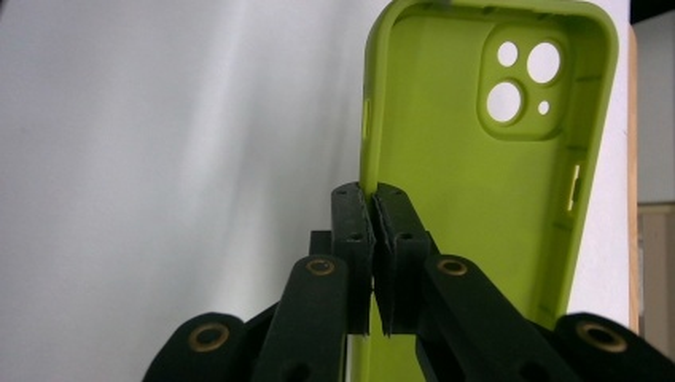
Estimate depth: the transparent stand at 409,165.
Not in this picture
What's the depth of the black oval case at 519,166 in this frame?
Not found
What's the depth to the spot at 271,194?
15.6 cm
Depth to the spot at 231,331, please.
5.5 cm
Find the case and give the pixel.
478,198
